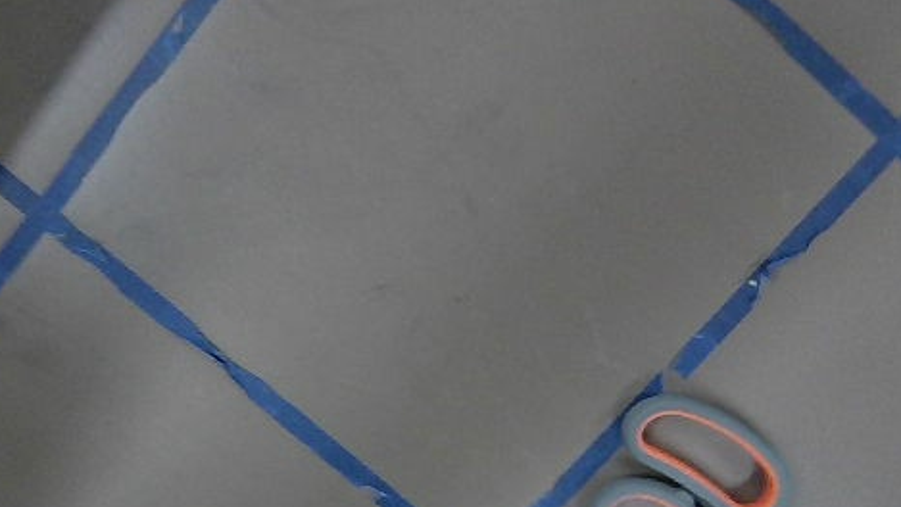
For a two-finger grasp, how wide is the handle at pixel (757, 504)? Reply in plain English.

3.4 centimeters or so.

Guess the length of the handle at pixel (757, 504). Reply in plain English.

Roughly 7.7 centimeters.

